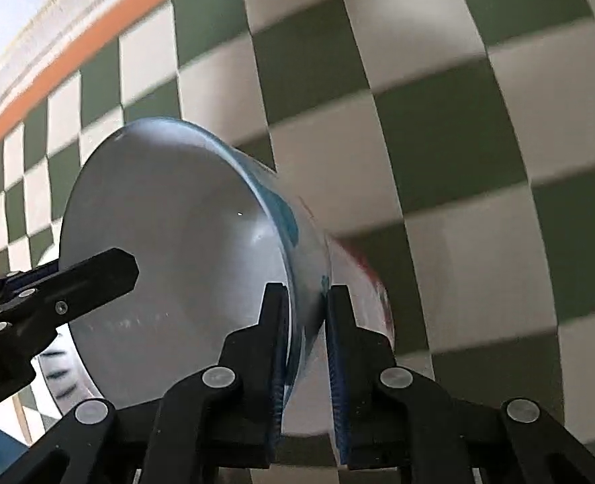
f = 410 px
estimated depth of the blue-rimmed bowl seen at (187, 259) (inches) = 7.4
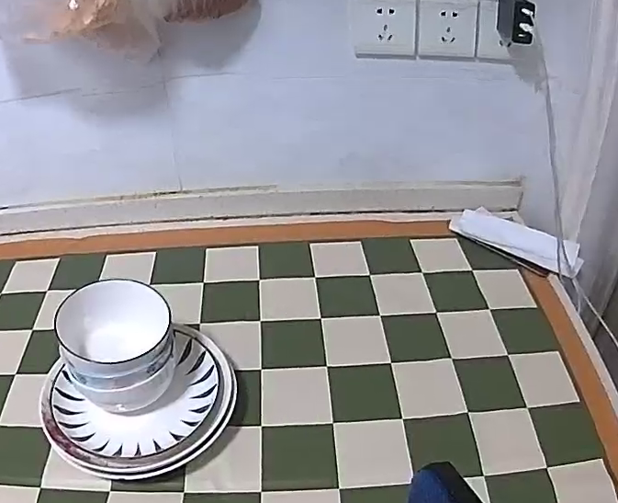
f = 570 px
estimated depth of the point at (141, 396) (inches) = 21.3
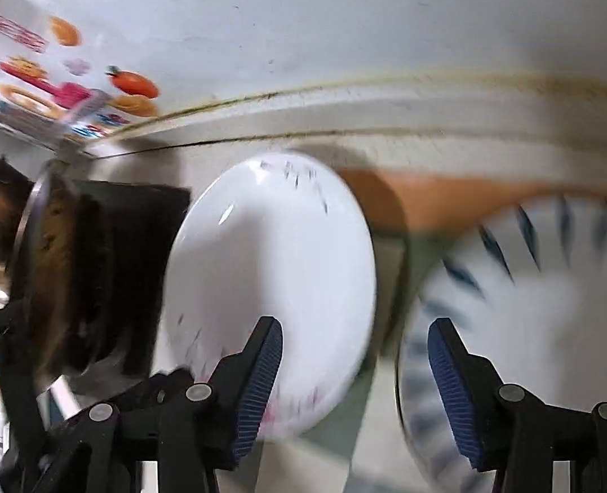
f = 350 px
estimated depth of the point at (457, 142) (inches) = 8.5
